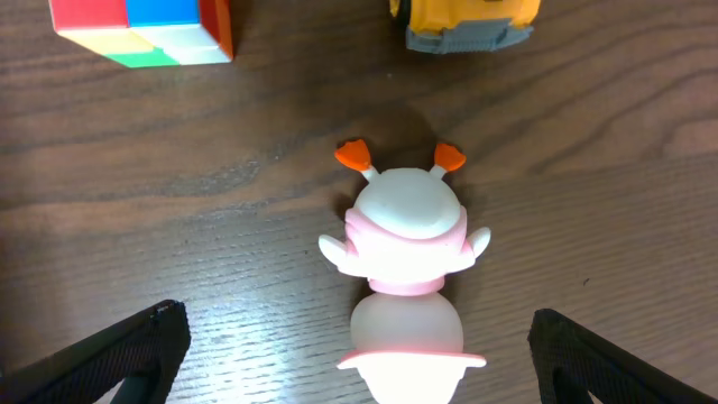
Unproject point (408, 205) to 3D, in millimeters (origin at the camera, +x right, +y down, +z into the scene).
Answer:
(22, 2, 149)

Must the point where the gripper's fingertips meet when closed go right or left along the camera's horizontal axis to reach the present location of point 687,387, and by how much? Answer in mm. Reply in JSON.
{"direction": "right", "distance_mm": 55}

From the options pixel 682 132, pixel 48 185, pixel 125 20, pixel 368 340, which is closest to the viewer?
pixel 125 20

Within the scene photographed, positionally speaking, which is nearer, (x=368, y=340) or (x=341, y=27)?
(x=368, y=340)

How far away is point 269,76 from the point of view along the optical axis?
0.586 ft

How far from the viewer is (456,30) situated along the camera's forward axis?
0.490 feet

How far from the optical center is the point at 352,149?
0.586ft

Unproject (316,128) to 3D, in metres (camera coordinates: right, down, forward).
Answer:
(-0.019, -0.036, 0.183)

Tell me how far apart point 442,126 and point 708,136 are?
15.1 cm

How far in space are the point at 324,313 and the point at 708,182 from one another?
8.92 inches

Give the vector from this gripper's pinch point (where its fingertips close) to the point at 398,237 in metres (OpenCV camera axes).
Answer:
(0.018, -0.020, 0.053)

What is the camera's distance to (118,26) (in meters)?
0.125

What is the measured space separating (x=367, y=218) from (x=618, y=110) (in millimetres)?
153

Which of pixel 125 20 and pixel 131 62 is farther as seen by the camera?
pixel 131 62

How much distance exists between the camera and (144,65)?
0.559ft

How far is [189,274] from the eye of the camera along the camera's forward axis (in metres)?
0.186

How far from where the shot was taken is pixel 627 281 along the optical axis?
20.6cm

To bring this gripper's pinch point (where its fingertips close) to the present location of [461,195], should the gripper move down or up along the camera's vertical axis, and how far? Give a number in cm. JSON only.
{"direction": "up", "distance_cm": 3.7}

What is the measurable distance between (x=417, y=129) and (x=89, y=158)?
0.536 ft

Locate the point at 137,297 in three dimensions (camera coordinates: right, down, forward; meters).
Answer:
(-0.112, 0.050, 0.185)

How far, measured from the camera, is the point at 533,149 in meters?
0.193

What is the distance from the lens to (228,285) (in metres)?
0.188

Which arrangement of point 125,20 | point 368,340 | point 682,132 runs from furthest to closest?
point 682,132 → point 368,340 → point 125,20

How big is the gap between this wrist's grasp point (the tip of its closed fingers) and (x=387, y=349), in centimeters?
5.3

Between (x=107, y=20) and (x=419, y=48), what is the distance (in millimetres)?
123

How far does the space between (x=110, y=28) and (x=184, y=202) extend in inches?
3.27
